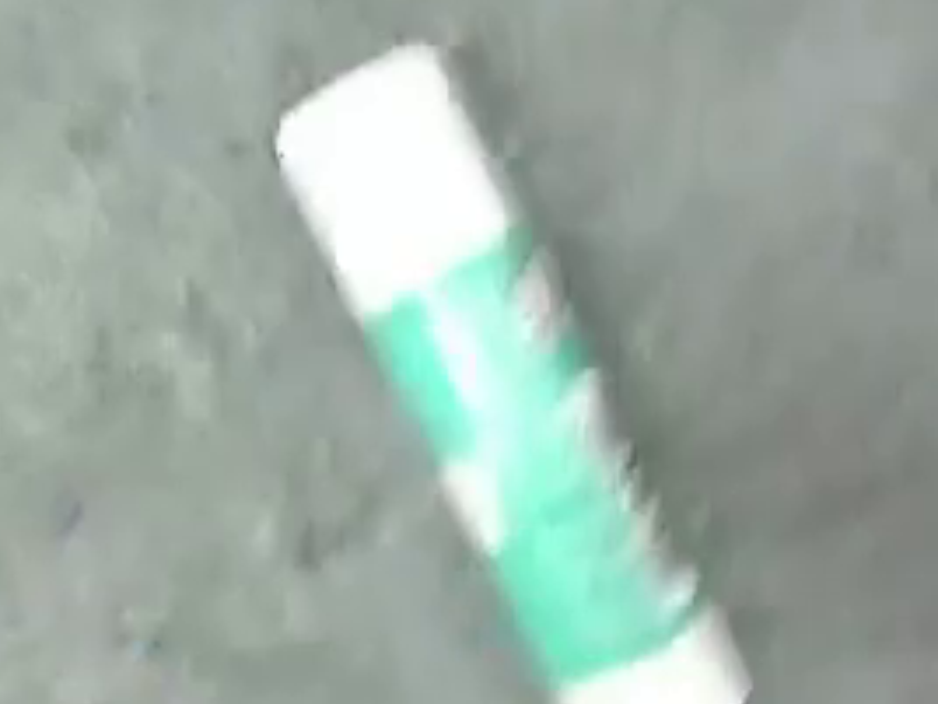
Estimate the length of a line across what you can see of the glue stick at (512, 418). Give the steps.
Physical size ≈ 2.2 cm
Edge pixels: (434, 458), (600, 375)
Apparent size = √((600 - 434)² + (458 - 375)²) = 186 px
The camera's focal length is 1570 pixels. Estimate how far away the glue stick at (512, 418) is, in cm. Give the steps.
Distance from the camera = focal length · physical size / apparent size = 1570 · 2.2 / 186 = 18.6 cm
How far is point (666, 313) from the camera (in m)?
0.19
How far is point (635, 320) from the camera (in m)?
0.19
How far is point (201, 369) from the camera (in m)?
0.19
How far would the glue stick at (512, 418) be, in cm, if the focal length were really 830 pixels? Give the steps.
Distance from the camera = focal length · physical size / apparent size = 830 · 2.2 / 186 = 9.8 cm
